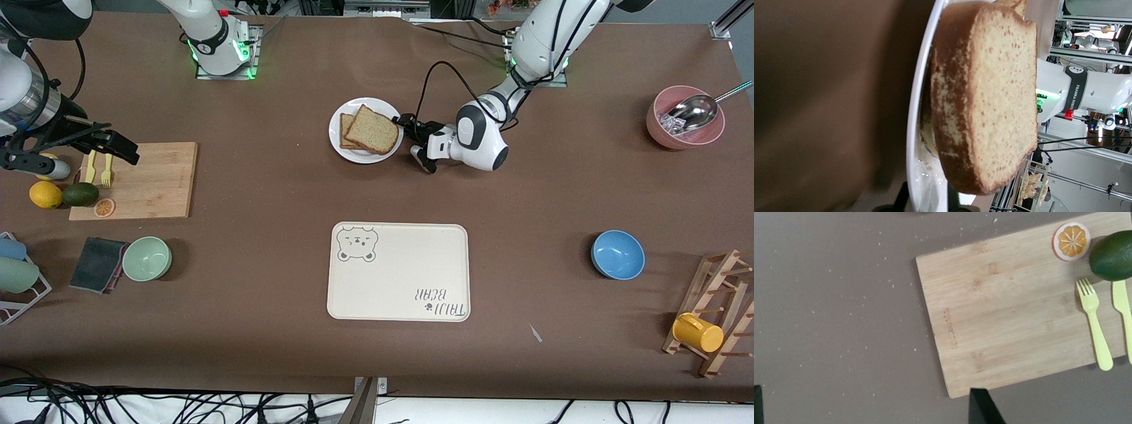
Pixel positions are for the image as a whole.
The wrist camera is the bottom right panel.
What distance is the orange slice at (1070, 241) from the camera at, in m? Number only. 0.521
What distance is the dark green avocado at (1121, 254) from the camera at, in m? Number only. 0.470
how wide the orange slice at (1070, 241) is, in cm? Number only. 5.8
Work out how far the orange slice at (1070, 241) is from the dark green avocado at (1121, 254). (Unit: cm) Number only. 7.0
